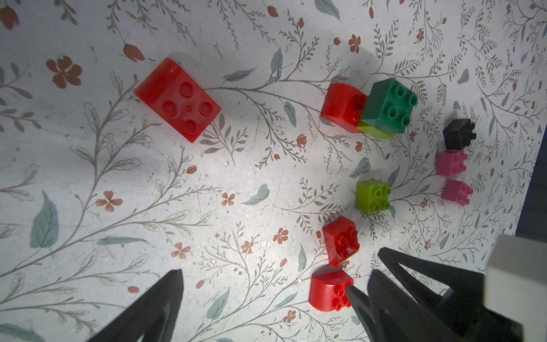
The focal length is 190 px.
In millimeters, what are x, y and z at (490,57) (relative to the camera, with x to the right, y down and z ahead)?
(348, -169, 305)

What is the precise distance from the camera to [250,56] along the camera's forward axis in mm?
159

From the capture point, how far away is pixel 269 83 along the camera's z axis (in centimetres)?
16.9

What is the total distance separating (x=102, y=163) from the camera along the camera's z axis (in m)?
0.131

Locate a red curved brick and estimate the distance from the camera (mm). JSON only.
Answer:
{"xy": [343, 107], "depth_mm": 182}

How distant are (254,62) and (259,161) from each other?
0.078 m

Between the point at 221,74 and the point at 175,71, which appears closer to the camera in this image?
the point at 175,71

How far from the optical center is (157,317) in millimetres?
77

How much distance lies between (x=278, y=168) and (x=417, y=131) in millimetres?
212

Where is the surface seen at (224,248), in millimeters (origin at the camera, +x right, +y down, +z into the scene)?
(-44, 67, 176)

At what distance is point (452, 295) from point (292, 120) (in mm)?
204

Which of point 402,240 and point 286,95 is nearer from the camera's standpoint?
point 286,95

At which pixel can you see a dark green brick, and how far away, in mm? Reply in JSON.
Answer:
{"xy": [389, 105], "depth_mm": 153}

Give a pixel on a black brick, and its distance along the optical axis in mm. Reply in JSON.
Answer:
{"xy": [459, 134], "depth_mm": 272}

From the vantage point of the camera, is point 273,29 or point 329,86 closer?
point 273,29

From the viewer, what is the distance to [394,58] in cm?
22.4

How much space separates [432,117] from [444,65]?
0.066 meters

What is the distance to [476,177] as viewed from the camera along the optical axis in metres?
0.348

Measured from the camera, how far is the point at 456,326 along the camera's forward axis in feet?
0.550

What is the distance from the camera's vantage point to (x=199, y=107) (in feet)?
0.425
